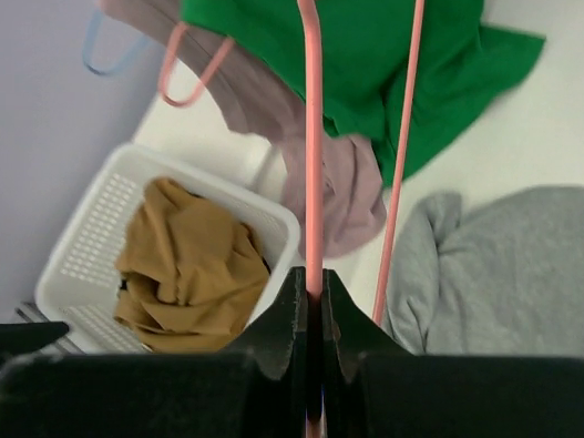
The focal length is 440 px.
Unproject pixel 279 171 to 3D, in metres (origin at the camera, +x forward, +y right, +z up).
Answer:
(0.634, -0.017, 0.069)

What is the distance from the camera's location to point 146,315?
548 mm

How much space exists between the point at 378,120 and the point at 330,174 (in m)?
0.093

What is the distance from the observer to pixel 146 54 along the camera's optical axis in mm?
818

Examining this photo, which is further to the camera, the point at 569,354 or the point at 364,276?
the point at 364,276

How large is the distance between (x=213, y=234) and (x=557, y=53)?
18.69 inches

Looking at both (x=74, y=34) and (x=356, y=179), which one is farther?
(x=74, y=34)

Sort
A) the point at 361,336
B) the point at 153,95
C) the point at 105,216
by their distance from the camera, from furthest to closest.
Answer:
the point at 153,95, the point at 105,216, the point at 361,336

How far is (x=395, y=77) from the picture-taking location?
21.85 inches

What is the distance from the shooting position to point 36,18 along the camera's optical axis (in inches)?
25.90

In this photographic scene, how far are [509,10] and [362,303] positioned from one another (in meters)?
0.431

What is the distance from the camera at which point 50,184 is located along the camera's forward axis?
76.2cm

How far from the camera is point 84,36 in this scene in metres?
0.721

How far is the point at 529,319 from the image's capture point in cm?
43.6

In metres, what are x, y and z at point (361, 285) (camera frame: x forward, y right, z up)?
(0.530, 0.086, -0.082)

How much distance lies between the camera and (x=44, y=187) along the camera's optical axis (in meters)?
0.758

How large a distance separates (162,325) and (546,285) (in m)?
0.433
